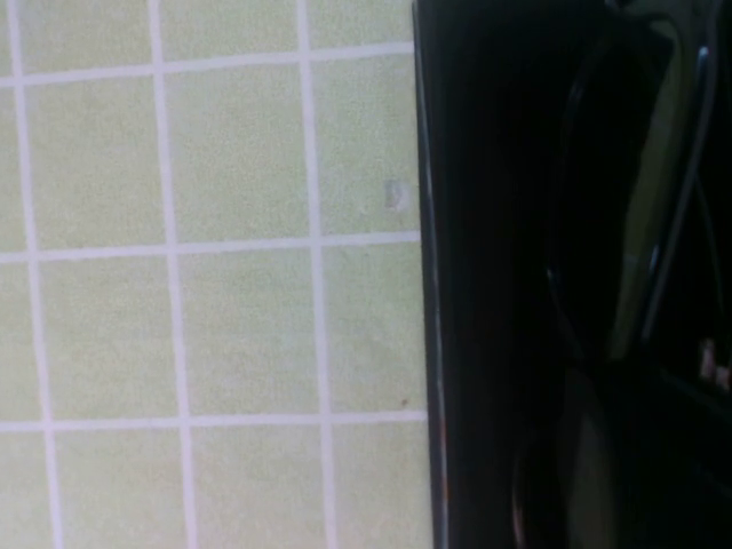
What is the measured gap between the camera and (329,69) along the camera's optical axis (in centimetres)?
17.2

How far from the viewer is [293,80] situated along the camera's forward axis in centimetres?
17.3

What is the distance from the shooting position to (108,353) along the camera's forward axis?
0.605 ft

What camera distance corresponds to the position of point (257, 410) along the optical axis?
18.0cm

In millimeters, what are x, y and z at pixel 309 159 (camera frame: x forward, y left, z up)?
(174, 14, 33)

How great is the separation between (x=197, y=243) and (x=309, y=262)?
30mm

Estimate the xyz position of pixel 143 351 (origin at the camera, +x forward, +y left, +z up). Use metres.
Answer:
(0.183, 0.058, -0.016)

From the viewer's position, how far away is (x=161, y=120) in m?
0.18

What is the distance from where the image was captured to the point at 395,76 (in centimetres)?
16.9

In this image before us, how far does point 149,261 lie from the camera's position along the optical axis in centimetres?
18.1

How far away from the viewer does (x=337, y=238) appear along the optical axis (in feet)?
0.57

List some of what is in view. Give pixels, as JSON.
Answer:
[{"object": "dark lens", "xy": [622, 229]}, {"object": "case wall", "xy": [480, 285]}]

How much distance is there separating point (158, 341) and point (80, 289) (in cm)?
2.5

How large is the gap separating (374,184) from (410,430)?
0.06 m

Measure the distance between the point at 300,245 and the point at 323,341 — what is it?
0.03 m
